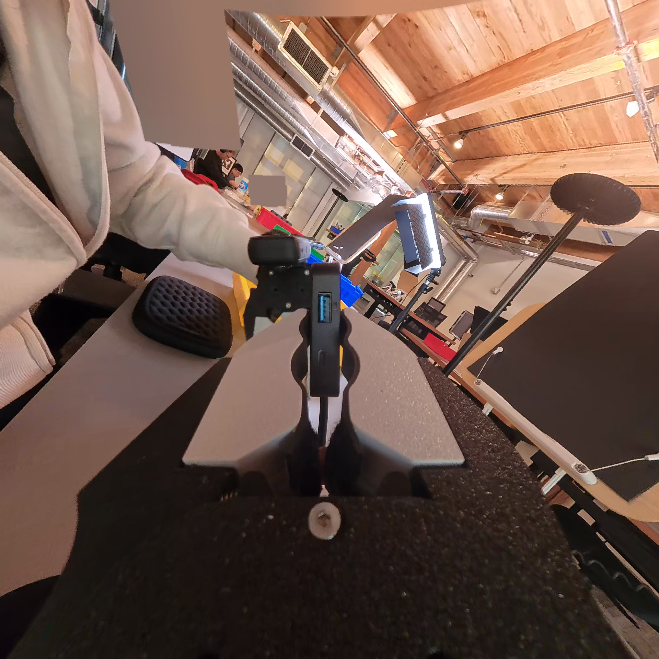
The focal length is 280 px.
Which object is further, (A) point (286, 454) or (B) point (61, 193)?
(B) point (61, 193)

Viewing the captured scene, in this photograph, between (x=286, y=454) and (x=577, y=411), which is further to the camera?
(x=577, y=411)

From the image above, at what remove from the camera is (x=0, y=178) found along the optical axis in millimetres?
143

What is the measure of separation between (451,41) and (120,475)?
4549mm

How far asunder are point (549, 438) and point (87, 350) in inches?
23.83

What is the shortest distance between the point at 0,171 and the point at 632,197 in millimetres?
2040

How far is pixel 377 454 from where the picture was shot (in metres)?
0.068

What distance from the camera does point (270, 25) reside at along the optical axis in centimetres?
345.7

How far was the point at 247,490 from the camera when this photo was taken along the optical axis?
58 millimetres

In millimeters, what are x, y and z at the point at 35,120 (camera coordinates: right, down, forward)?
(-204, -146, 192)

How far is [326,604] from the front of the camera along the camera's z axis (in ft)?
0.134

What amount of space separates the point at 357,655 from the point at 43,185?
0.330m

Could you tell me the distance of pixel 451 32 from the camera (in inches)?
115.04

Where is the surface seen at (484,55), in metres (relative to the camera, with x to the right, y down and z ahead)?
(1.640, -2.901, 2.927)

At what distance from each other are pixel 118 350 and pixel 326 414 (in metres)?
0.258

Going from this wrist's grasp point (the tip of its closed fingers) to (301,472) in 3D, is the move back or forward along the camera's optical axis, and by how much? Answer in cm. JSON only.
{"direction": "forward", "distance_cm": 11.0}

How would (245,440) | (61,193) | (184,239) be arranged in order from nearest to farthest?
(245,440) → (61,193) → (184,239)

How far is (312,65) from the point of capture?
372.3 centimetres

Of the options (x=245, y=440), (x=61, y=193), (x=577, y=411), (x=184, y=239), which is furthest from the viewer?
(x=577, y=411)

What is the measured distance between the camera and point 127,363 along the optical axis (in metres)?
0.276

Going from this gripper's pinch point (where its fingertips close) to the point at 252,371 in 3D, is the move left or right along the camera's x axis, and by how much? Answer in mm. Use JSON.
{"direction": "left", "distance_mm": 23}

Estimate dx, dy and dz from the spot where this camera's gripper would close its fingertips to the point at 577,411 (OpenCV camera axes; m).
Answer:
(0.385, 0.134, 0.282)

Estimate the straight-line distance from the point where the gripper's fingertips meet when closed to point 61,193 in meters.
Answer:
0.246

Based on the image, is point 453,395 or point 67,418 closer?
point 453,395

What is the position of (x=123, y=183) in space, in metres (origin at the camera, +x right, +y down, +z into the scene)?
(-0.240, -0.170, 0.323)

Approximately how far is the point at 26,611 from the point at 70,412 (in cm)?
12.5

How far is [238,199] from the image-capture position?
2388 mm
